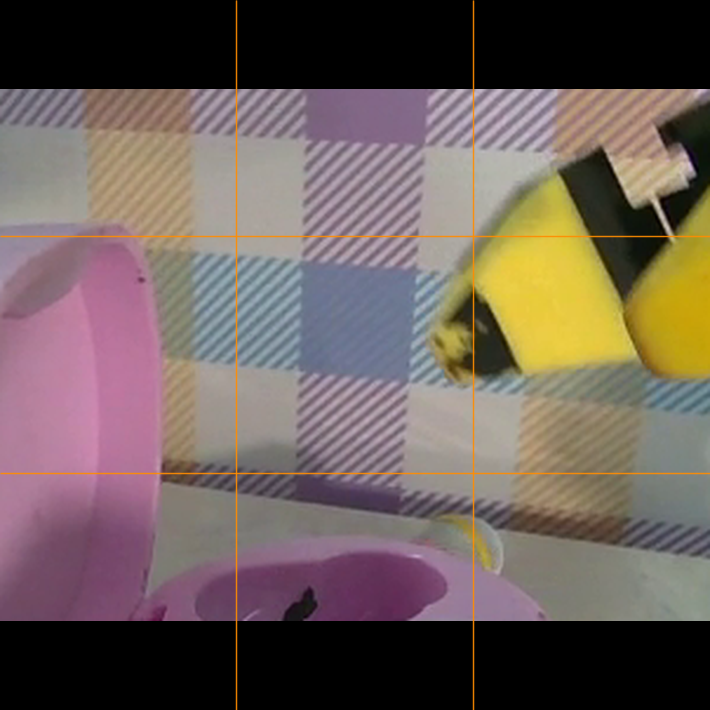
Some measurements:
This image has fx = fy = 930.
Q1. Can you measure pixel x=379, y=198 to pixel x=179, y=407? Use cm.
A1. 24.0 cm

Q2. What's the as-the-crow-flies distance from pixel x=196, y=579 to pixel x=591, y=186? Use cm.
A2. 20.1 cm

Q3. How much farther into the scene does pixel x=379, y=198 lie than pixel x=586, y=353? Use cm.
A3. 43.3 cm

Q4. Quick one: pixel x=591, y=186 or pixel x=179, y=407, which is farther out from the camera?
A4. pixel x=179, y=407

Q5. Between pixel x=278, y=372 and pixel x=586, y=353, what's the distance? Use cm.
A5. 50.1 cm

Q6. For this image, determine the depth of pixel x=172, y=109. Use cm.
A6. 70.7 cm

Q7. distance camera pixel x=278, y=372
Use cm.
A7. 74.3 cm

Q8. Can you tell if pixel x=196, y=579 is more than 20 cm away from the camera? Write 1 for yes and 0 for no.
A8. 0

